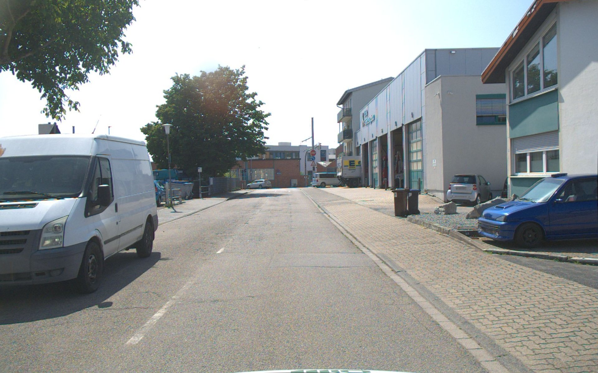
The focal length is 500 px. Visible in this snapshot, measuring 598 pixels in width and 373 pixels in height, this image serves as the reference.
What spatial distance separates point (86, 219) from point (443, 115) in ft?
79.2

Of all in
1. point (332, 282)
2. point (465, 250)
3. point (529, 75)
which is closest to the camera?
point (332, 282)

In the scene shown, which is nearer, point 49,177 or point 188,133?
point 49,177

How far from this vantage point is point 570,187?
11151 mm

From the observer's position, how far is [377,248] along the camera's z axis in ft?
35.1

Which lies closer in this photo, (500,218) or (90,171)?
(90,171)

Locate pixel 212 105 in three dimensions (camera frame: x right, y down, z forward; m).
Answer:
(-9.21, -7.48, 50.70)

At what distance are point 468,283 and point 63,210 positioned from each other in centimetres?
561

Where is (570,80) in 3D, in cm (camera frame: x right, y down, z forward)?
(821, -301, 1548)

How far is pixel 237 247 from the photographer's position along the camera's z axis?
11.3 m

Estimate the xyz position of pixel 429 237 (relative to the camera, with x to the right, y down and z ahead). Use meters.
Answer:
(2.97, 1.22, 11.84)

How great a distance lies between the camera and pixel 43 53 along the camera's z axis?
1424 centimetres

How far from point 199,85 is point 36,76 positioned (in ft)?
120

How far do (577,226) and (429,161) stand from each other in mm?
21306

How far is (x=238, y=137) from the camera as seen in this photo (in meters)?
49.3

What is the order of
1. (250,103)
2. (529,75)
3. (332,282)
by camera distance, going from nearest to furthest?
(332,282)
(529,75)
(250,103)

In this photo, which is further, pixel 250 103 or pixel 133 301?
pixel 250 103

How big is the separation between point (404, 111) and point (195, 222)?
22.8 m

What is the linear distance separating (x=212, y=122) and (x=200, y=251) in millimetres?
40313

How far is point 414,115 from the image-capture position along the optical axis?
34.1 m

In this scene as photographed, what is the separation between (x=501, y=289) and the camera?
653 centimetres

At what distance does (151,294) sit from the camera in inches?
271

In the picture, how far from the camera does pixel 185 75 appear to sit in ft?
160
